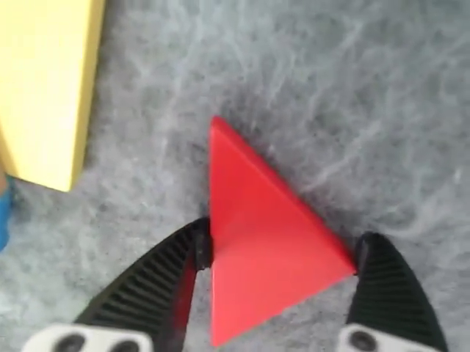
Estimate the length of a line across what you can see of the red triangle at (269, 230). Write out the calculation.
Real size ≈ 3.9 cm
Opposite edges: (211, 231), (329, 229)
Apparent size = √((329 - 211)² + (231 - 229)²) = 118 px
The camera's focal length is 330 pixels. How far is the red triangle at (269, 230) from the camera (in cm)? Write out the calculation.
Distance from the camera = focal length · real size / apparent size = 330 · 3.9 / 118 = 10.9 cm
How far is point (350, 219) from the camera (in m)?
0.11
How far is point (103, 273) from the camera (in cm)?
12.9
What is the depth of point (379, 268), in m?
0.10
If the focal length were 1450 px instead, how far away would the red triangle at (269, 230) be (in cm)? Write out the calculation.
Distance from the camera = focal length · real size / apparent size = 1450 · 3.9 / 118 = 47.9 cm
